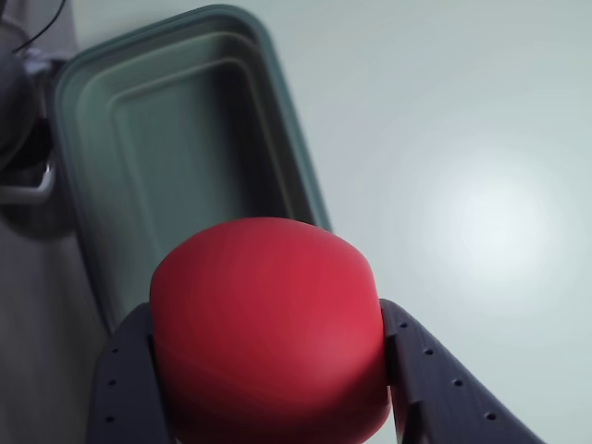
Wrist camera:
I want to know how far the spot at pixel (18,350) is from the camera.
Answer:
I'd say 93.7 centimetres.
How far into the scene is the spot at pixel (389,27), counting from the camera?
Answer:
Looks like 29.3 centimetres.
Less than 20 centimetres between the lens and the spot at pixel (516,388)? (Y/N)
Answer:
N
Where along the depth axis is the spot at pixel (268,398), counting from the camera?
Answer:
It's 9.5 centimetres away.
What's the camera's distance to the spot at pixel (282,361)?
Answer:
9.7 centimetres or so.
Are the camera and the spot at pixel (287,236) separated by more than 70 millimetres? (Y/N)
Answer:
Y
